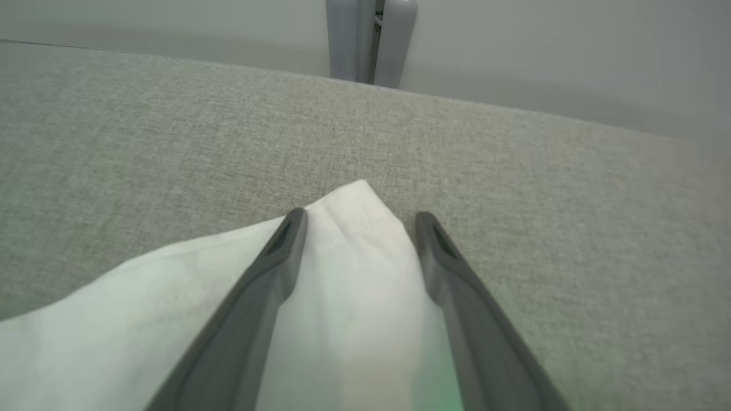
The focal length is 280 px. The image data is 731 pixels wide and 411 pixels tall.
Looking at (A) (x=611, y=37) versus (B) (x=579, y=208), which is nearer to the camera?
(B) (x=579, y=208)

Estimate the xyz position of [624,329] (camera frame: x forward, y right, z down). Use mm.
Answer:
(104, 101, 50)

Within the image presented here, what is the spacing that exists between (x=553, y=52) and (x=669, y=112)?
0.678 ft

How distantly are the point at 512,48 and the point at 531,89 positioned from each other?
0.259 ft

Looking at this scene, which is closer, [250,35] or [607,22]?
[607,22]

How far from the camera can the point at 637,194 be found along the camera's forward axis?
0.444 feet

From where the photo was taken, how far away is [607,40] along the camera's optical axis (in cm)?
31.0

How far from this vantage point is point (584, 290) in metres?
0.110

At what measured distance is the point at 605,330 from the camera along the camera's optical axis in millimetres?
103

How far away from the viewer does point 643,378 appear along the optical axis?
9.5 centimetres

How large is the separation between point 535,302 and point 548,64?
373 mm

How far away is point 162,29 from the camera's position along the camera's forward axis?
39.5 cm

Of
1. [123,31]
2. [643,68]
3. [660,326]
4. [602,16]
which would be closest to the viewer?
[660,326]

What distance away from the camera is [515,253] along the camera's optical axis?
114 mm

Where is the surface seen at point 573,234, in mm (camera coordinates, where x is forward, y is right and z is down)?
(121, 92, 14)

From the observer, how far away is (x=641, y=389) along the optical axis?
93 mm

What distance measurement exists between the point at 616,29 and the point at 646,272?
33.0cm

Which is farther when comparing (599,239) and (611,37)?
(611,37)

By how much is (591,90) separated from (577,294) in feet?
1.313

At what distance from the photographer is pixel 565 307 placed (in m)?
0.107

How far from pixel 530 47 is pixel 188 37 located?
1.551 feet

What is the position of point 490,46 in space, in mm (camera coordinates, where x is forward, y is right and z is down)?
(351, 160, -198)

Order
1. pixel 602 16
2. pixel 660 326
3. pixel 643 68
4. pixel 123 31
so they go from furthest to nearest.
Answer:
pixel 123 31
pixel 643 68
pixel 602 16
pixel 660 326
